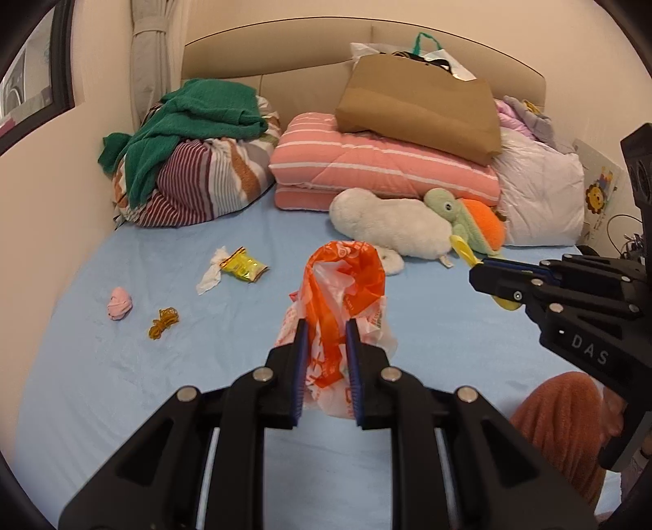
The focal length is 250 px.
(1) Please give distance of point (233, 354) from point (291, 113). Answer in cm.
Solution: 89.6
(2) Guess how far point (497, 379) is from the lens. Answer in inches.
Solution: 12.6
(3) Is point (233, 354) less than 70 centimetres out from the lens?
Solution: yes
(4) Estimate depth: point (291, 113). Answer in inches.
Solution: 33.8
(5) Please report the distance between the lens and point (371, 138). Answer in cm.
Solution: 55.7
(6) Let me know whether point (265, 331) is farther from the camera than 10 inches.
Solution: yes
